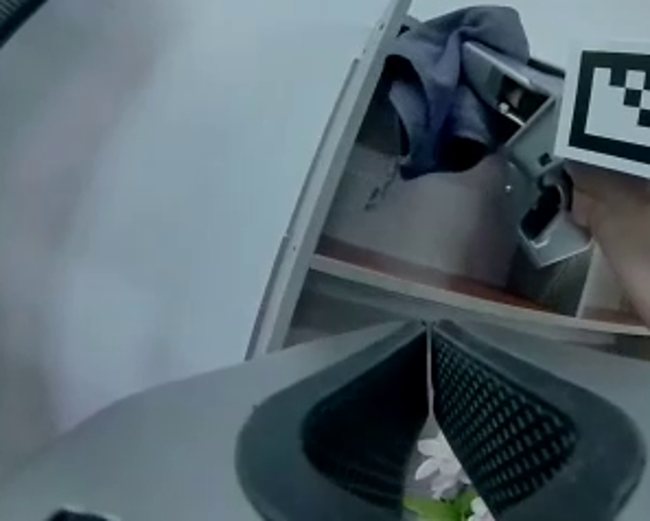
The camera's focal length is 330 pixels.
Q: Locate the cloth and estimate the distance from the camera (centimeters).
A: (443,86), 22 centimeters
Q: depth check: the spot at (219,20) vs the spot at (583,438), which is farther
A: The spot at (219,20).
